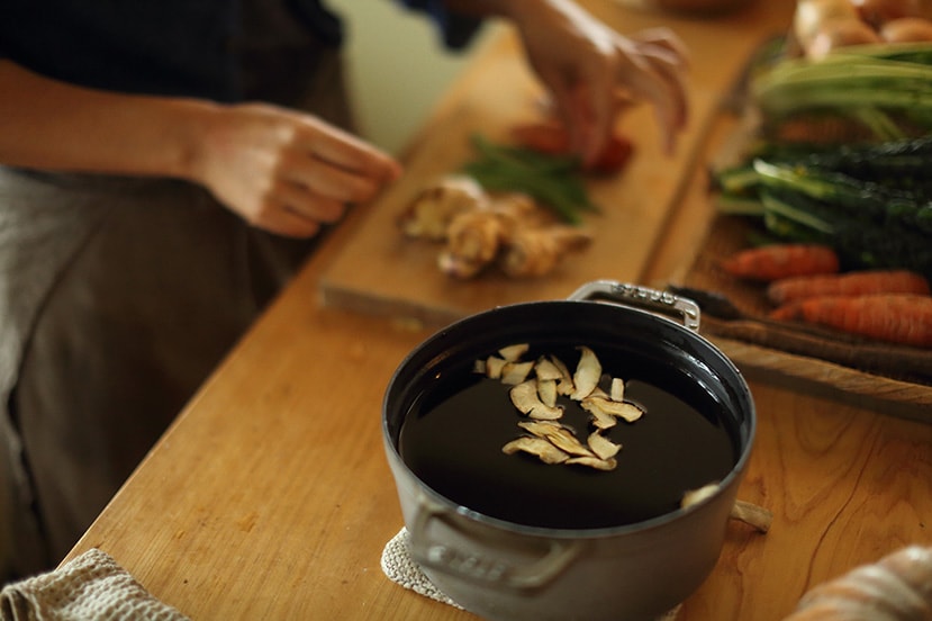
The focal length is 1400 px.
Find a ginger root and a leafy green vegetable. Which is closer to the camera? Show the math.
Ginger root: at (489, 231), depth ~ 103.2 cm
Leafy green vegetable: at (532, 177), depth ~ 116.4 cm
Compare the depths: 103.2 < 116.4
Closer: ginger root
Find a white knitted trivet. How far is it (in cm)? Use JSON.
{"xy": [409, 569], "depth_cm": 83.2}
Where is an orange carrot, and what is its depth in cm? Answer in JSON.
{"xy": [781, 261], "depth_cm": 100.5}
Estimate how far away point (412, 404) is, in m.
0.822
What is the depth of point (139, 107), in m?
1.037
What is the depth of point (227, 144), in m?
1.040
